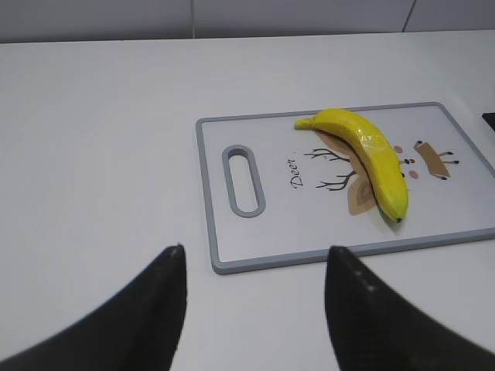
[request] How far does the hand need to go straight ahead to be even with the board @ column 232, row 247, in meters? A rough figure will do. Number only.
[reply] 0.24
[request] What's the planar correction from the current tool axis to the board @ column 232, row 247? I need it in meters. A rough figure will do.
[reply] left 0.02; down 0.14
